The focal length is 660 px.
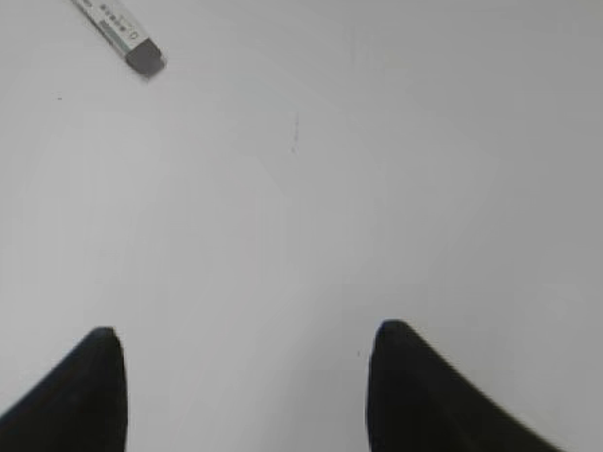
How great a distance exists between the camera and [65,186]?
1.012 feet

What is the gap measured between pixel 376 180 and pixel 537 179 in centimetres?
8.2

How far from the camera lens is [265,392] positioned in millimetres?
305

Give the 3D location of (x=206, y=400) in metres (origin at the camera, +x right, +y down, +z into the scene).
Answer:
(-0.044, 0.080, 0.300)

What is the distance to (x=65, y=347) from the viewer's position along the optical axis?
0.295 metres

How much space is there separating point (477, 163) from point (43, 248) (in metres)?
0.215

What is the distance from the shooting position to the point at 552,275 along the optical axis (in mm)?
334

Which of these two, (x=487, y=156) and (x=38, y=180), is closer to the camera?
(x=38, y=180)

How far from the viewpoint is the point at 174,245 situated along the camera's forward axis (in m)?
0.311

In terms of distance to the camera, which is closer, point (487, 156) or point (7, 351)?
point (7, 351)

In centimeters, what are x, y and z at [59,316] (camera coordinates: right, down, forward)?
(-11.1, 4.2, 29.7)

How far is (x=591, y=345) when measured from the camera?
13.03 inches

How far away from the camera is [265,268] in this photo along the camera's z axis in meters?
0.315

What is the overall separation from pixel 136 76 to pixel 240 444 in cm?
18.4

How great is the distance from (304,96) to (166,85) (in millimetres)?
69

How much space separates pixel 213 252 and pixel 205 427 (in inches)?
3.18

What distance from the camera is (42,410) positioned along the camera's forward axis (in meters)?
0.085

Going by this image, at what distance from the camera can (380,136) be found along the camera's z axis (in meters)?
0.335

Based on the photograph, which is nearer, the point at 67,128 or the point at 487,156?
the point at 67,128

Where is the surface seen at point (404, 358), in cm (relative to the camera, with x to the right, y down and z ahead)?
(1.6, 2.1, 10.4)

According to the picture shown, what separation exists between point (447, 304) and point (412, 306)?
0.68 inches
